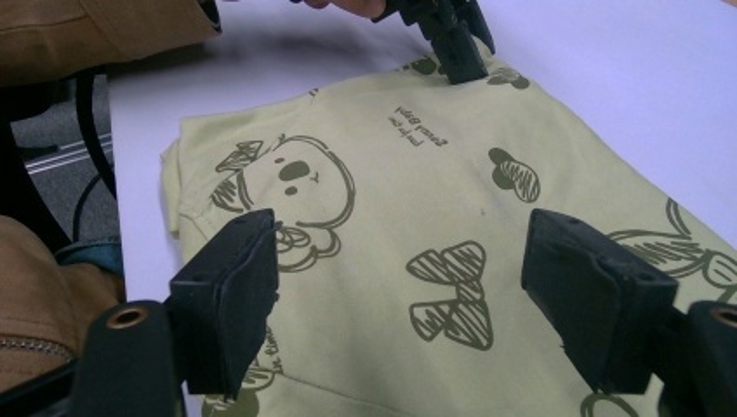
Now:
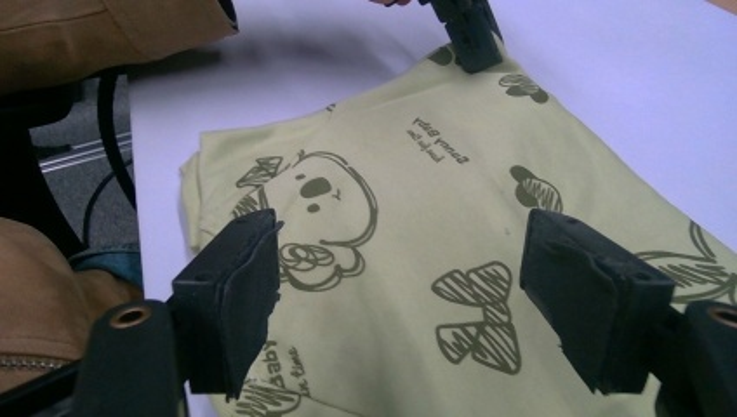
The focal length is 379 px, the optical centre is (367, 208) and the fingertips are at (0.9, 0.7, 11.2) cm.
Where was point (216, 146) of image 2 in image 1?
[196, 132]
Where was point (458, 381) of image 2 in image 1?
[430, 357]
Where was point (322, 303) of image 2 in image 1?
[297, 283]
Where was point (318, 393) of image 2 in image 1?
[291, 370]
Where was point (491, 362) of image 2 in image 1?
[463, 338]
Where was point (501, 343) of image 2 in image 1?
[473, 320]
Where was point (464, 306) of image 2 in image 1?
[438, 285]
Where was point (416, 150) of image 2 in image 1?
[396, 136]
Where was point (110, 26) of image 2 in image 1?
[91, 31]
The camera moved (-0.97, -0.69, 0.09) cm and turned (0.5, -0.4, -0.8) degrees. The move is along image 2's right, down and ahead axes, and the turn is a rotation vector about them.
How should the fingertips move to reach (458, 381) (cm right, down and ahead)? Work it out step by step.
Match in image 1: (430, 357)
Lens distortion: small
Without the rotation = (430, 357) rotated by (-0.5, 0.4, 0.8) degrees = (431, 362)
Shift in x = 431 - 458 = -27 px
Pixels from centre = 431 - 367 = 64 px
Depth = (focal length × move right - pixels from centre × move ahead) / shift = (379 × (-0.97) - 64 × 0.09) / (-27) = (-367.63 - 5.76) / (-27) = -373.39 / (-27) = 13.8 cm
Right of the camera = (x - centre x) × depth / focal length = (458 - 367) × 13.8 / 379 = 3.3 cm
Down from the camera = (y - centre y) × depth / focal length = (381 - 208) × 13.8 / 379 = 6.3 cm
Offset = (right, down, depth) - fingertips = (3.3, 6.3, 13.8) - (0.9, 0.7, 11.2) = (2.4, 5.6, 2.6) cm
Would closing now pinch that exact spot? no
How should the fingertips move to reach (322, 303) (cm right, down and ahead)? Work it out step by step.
Match in image 1: (297, 283)
Lens distortion: small
Without the rotation = (297, 283) rotated by (-0.5, 0.4, 0.8) degrees = (299, 285)
Shift in x = 299 - 322 = -23 px
Pixels from centre = 299 - 367 = -68 px
Depth = (focal length × move right - pixels from centre × move ahead) / shift = (379 × (-0.97) - (-68) × 0.09) / (-23) = (-367.63 - (-6.12)) / (-23) = -361.51 / (-23) = 15.7 cm
Right of the camera = (x - centre x) × depth / focal length = (322 - 367) × 15.7 / 379 = -1.9 cm
Down from the camera = (y - centre y) × depth / focal length = (303 - 208) × 15.7 / 379 = 3.9 cm
Offset = (right, down, depth) - fingertips = (-1.9, 3.9, 15.7) - (0.9, 0.7, 11.2) = (-2.8, 3.2, 4.5) cm
Would closing now pinch that exact spot? no
